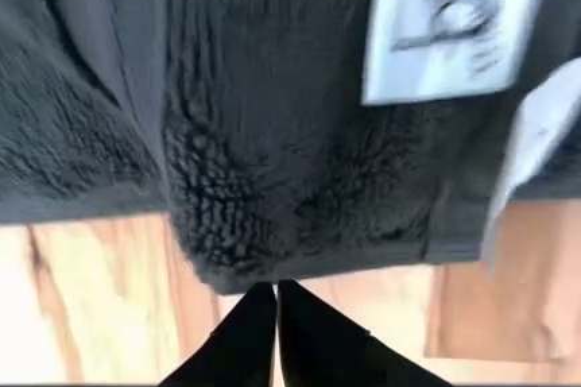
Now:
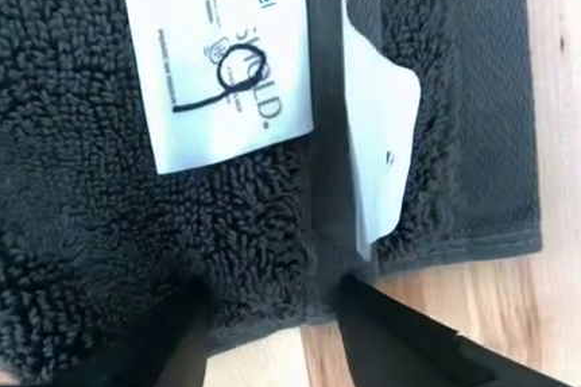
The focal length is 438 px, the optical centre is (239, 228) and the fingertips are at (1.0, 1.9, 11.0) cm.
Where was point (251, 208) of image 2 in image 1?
[422, 144]
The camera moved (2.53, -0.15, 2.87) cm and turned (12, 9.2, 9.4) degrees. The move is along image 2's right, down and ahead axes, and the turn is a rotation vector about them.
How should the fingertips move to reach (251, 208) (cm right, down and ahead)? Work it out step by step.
In image 1: (422, 144)
Lens distortion: small
Corrected for the turn = (422, 144) rotated by (-12, -9.2, -9.4) degrees = (333, 217)
Shift in x = 333 - 251 = 82 px
Pixels from centre = 333 - 239 = 94 px
Depth = (focal length × move right - pixels from centre × move ahead) / shift = (438 × 2.53 - 94 × 2.87) / 82 = (1108.14 - 269.78) / 82 = 838.36 / 82 = 10.2 cm
Right of the camera = (x - centre x) × depth / focal length = (251 - 239) × 10.2 / 438 = 0.3 cm
Down from the camera = (y - centre y) × depth / focal length = (208 - 228) × 10.2 / 438 = -0.5 cm
Offset = (right, down, depth) - fingertips = (0.3, -0.5, 10.2) - (1.0, 1.9, 11.0) = (-0.7, -2.4, -0.8) cm
Would closing now pinch that exact spot? no
